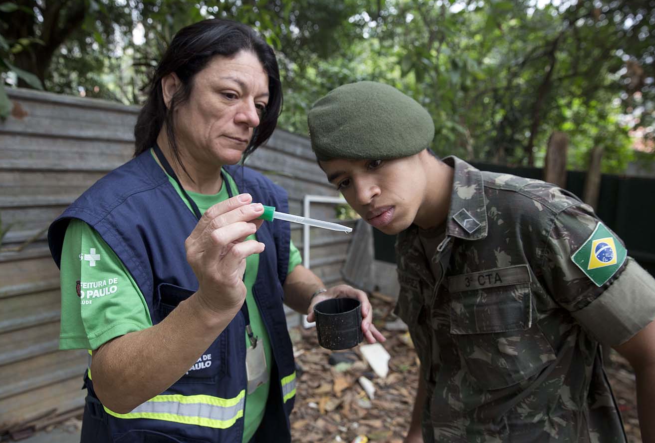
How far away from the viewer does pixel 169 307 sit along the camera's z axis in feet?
4.33

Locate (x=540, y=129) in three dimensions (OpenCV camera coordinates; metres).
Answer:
(3.58, -1.55, 7.19)

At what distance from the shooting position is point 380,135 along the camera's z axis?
1428 mm

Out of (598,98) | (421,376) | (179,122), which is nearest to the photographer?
(179,122)

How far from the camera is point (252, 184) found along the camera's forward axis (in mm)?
1848

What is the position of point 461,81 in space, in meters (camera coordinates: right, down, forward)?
(1.43, -1.50, 4.58)

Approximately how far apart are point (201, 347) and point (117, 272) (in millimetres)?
354

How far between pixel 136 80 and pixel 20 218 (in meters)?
2.24

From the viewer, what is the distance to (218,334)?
1041 millimetres

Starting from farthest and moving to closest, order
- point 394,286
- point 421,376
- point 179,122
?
1. point 394,286
2. point 421,376
3. point 179,122

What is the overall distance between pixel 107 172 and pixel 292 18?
17.2 ft

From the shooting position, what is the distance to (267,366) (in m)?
1.71

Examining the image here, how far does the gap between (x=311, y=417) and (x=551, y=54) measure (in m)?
5.32

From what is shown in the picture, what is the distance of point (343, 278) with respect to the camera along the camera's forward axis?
5376 mm

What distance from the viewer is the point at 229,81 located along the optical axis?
155 cm

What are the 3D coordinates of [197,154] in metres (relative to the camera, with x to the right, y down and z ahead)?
(-0.47, -0.24, 1.55)

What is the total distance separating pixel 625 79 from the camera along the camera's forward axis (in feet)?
19.4

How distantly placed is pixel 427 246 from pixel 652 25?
575 cm

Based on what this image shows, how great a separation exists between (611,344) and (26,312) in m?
3.36

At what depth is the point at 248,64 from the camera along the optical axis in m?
1.60

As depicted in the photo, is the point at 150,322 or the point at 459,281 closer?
the point at 150,322

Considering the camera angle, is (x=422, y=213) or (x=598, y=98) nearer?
(x=422, y=213)

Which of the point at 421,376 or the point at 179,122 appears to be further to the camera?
the point at 421,376
